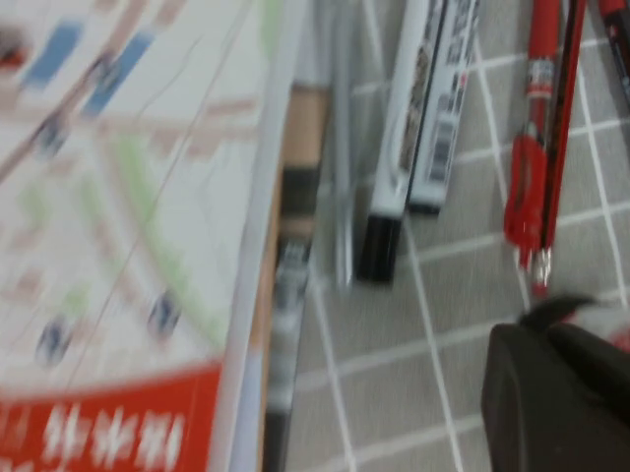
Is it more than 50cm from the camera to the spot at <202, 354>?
No.
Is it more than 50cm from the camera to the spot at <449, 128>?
No.
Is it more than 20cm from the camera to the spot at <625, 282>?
Yes.
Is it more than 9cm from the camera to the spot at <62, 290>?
Yes.
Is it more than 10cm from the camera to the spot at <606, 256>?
Yes.
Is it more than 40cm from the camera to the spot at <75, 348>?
No.
